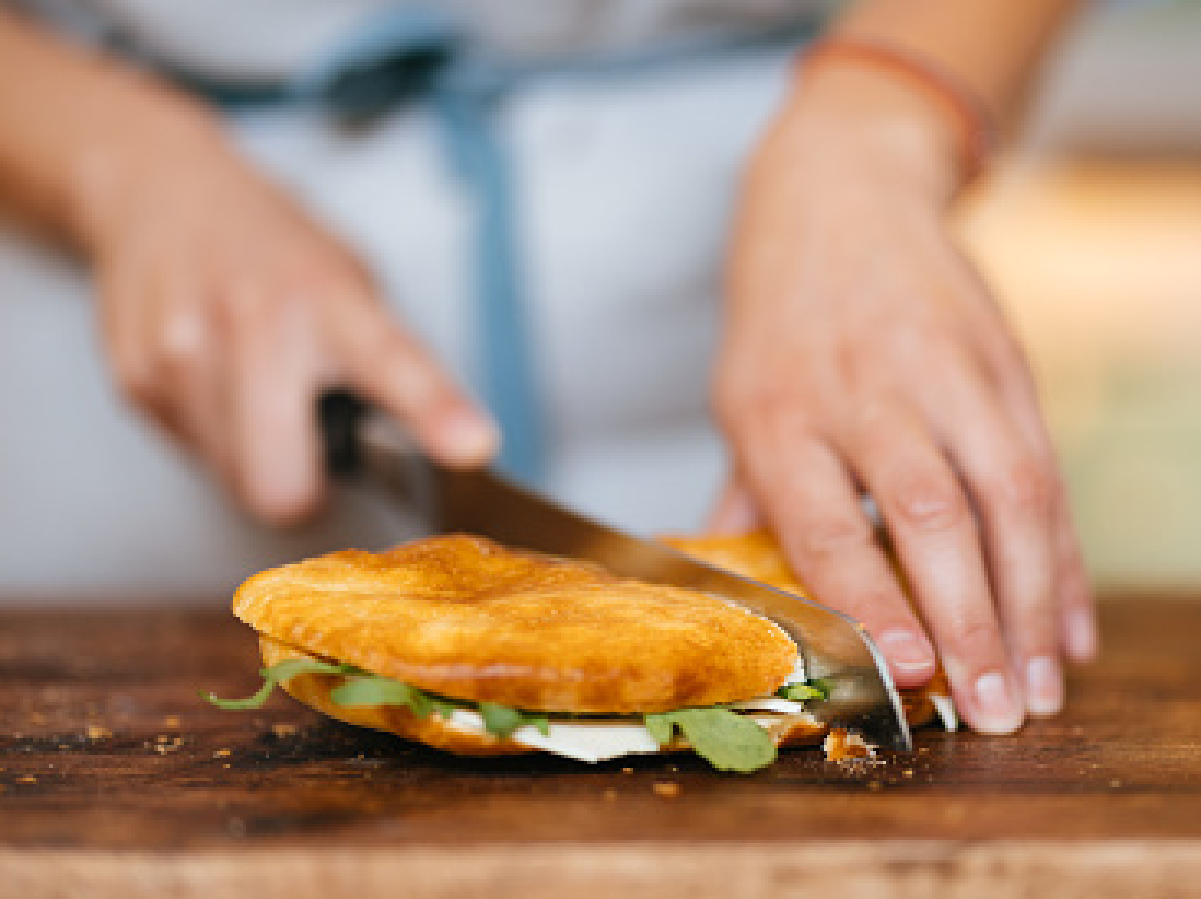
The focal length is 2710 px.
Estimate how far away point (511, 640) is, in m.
0.55
